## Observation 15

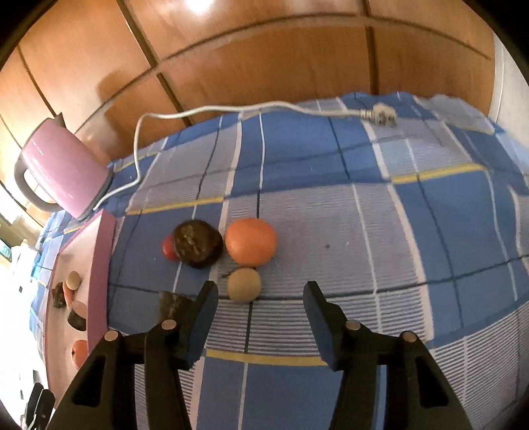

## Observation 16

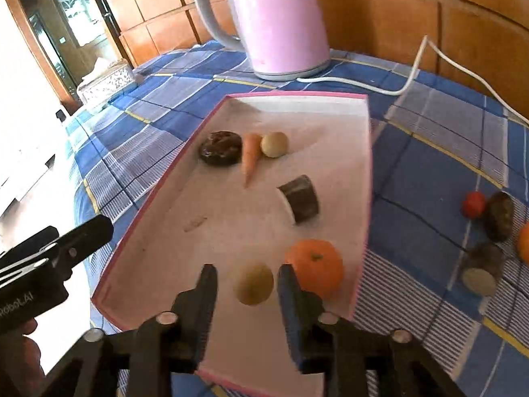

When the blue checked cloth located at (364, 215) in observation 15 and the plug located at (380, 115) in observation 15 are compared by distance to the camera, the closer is the blue checked cloth.
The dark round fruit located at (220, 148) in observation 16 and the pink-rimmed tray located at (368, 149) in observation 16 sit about 5.7 in from each other.
